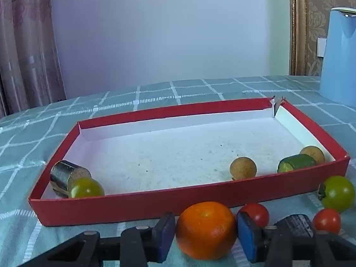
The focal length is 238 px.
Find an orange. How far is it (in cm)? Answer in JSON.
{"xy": [206, 230], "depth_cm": 13.7}
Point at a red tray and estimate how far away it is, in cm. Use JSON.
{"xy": [181, 202], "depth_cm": 18.5}
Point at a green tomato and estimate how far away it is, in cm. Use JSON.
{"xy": [339, 193], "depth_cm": 17.7}
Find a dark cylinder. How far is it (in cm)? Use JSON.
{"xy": [65, 176], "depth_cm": 19.7}
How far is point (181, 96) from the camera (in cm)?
48.1
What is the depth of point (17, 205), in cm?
20.0
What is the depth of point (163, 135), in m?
0.323
